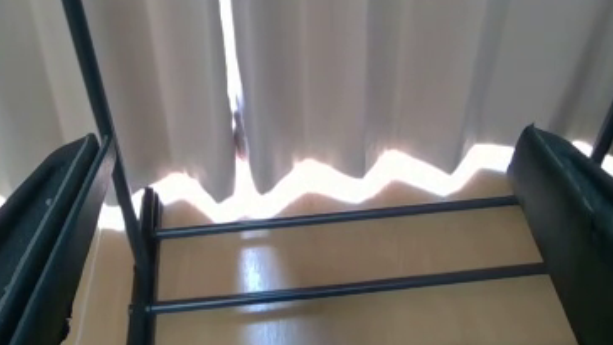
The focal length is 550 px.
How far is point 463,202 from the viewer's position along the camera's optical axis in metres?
1.076

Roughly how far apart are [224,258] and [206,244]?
47 mm

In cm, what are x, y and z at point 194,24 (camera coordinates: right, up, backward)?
(-17.3, 22.8, -83.6)

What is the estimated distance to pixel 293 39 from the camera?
35.52 inches

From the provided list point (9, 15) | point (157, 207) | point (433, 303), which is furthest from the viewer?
point (157, 207)

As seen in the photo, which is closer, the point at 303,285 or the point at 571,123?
the point at 303,285

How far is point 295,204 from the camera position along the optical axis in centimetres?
108.1

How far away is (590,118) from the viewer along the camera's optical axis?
1090mm

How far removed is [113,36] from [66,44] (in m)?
0.072

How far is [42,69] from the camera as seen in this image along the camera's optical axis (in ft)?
2.901

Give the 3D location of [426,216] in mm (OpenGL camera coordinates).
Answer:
(226, -83, -1063)

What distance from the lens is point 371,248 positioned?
1.011m

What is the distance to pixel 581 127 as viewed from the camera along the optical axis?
3.617ft

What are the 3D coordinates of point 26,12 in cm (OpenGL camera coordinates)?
(-42.9, 24.5, -81.1)

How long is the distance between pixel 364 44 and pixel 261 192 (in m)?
0.354

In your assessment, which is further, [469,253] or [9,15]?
[469,253]

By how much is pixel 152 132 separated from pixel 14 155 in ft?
0.822

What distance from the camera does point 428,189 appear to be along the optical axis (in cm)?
111.3

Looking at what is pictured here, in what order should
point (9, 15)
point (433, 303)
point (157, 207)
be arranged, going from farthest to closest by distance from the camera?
point (157, 207)
point (433, 303)
point (9, 15)

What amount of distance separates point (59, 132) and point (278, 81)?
0.411 m

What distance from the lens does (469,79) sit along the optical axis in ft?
3.168

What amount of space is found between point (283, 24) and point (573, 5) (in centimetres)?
47.3

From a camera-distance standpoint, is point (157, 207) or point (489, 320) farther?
point (157, 207)
